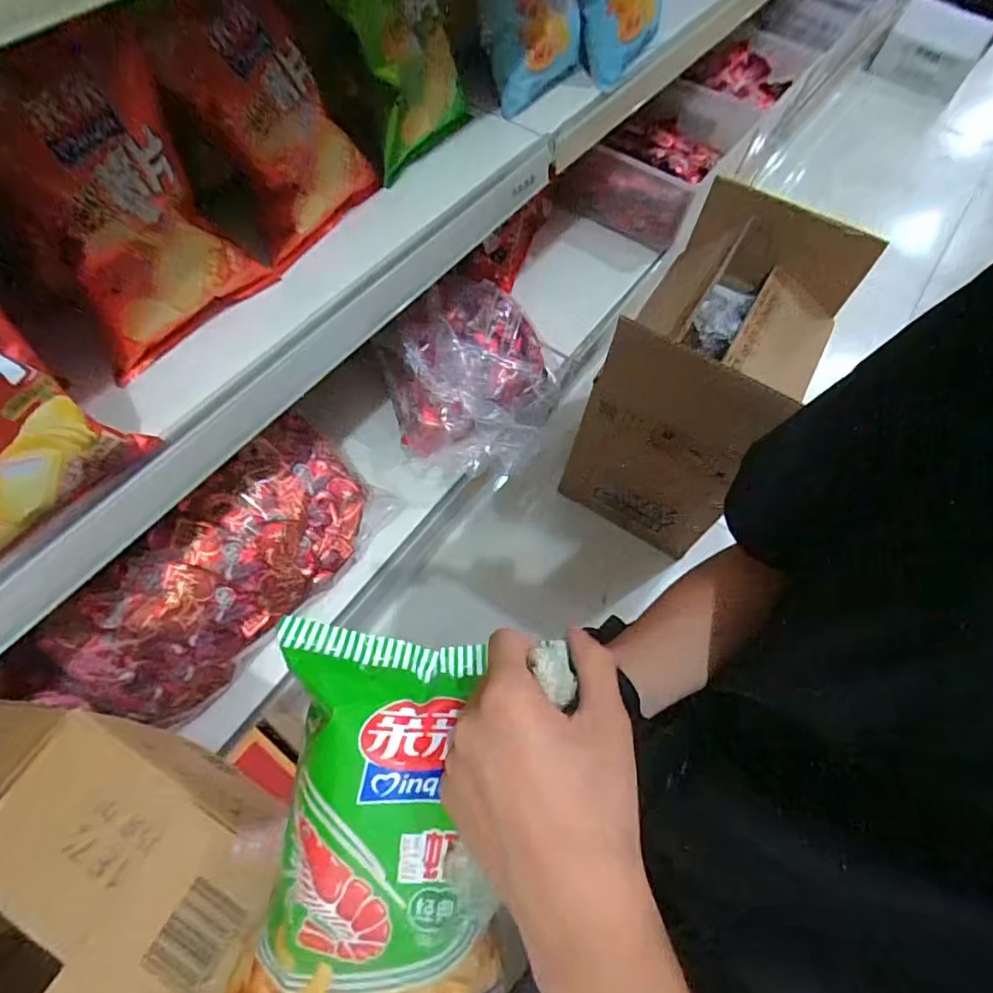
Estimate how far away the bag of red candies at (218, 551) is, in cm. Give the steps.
Endpoints: (32, 700), (330, 442)
Real span ≈ 44.7 cm
Span in the image = √((330 - 32)² + (700 - 442)²) = 394 px
Focal length ≈ 560 px
Depth = focal length × real span / span in the image = 560 × 44.7 / 394 = 63.5 cm
